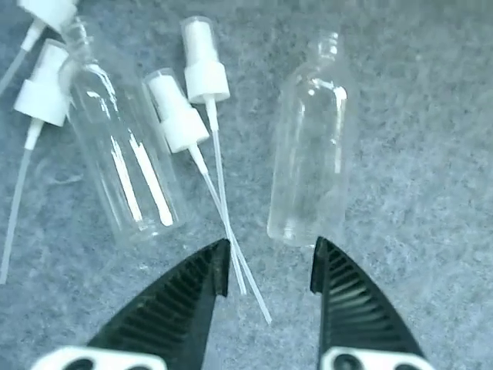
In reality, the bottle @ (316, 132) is 48 millimeters wide.
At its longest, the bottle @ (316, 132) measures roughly 127 millimeters.
